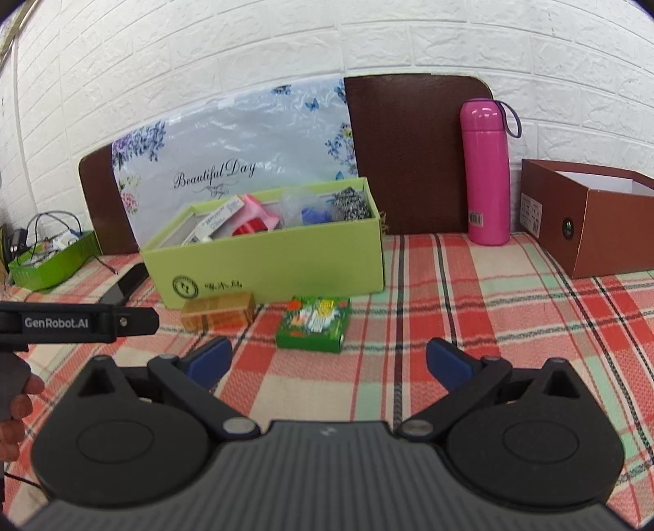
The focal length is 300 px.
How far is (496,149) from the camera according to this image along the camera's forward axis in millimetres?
323

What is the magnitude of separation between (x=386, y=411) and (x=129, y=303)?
0.39 metres

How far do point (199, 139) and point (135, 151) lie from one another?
156 mm

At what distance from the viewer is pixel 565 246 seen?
0.28 meters

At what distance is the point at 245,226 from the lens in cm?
37.1

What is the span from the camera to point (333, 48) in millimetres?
367

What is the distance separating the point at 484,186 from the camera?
13.76 inches

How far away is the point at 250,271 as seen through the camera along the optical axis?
1.044 ft

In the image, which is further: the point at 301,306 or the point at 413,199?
the point at 413,199

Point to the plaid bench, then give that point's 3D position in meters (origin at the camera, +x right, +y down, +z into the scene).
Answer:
(470,309), at (0.142, 0.045, 0.278)

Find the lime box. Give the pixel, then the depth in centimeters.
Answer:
[278, 265], 31.3 centimeters

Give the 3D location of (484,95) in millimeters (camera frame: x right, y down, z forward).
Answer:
(223, -240, 340)

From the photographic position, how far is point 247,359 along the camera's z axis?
26.7 cm

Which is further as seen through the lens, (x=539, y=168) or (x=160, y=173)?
(x=160, y=173)

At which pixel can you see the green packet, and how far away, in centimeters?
(314, 325), 27.4 centimeters

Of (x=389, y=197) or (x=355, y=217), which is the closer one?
(x=355, y=217)

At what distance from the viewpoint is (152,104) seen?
447mm

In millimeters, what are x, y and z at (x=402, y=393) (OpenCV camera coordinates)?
(57, 99, 212)

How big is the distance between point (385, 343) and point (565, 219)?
26.2 centimetres

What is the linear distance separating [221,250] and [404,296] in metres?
0.20
